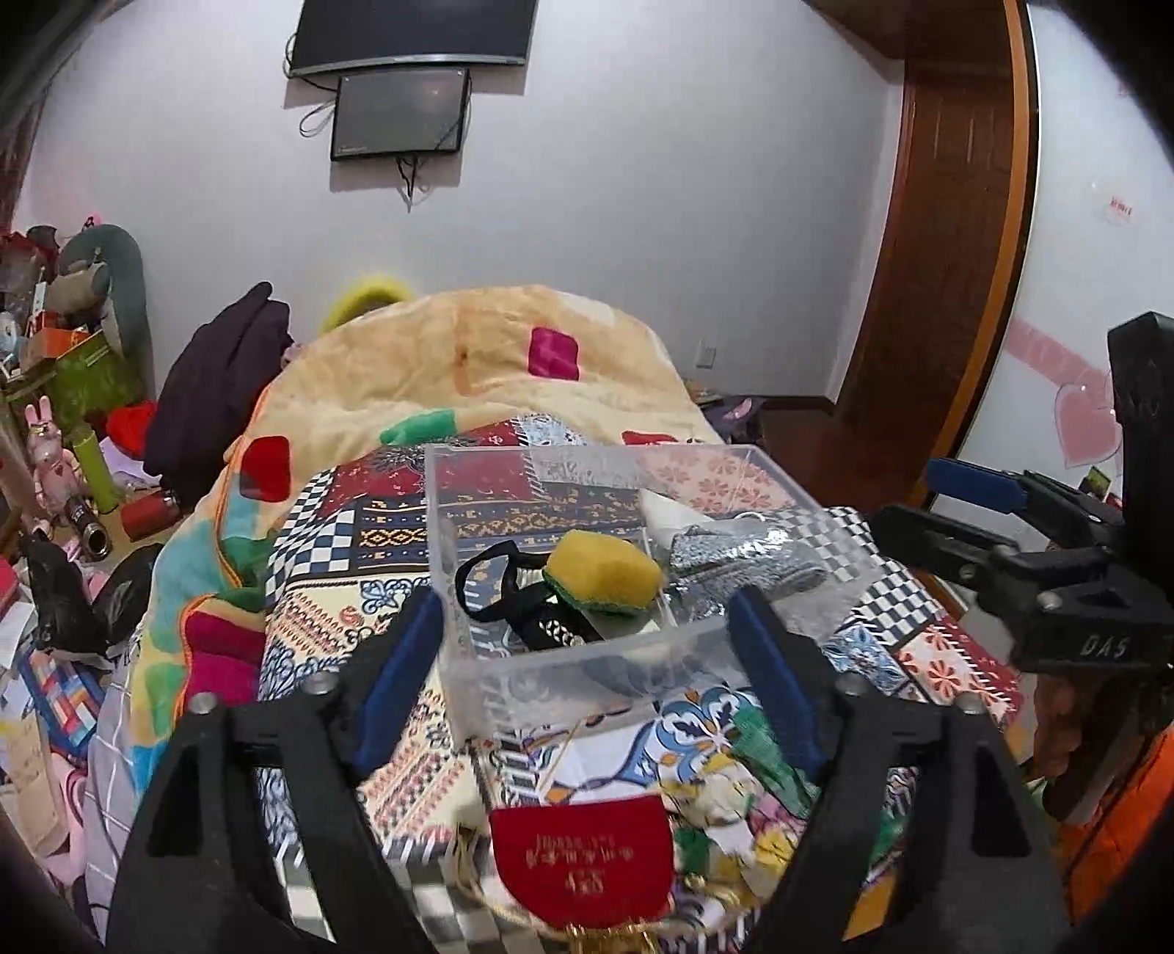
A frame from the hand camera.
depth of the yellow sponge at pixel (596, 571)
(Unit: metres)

Roughly 0.203 metres.

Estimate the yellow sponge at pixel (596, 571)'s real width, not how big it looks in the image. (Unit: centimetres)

Looks like 3.6 centimetres.

